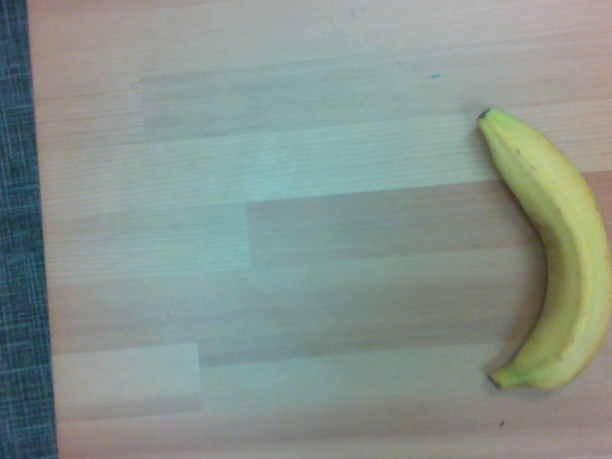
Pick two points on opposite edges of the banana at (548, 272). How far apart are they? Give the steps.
Physical size: about 14.8 cm
Opposite edges: (542, 134), (553, 387)
Size in the image = sqrt((553 - 542)^2 + (387 - 134)^2) = 253 px
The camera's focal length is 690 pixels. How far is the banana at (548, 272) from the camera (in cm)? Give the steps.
Distance from the camera = focal length * physical size / size in the image = 690 * 14.8 / 253 = 40.4 cm
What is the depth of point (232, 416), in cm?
43.7
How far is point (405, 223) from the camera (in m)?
0.438
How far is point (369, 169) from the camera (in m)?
0.441
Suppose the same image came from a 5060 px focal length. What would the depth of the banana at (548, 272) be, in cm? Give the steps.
Distance from the camera = focal length * physical size / size in the image = 5060 * 14.8 / 253 = 296.0 cm
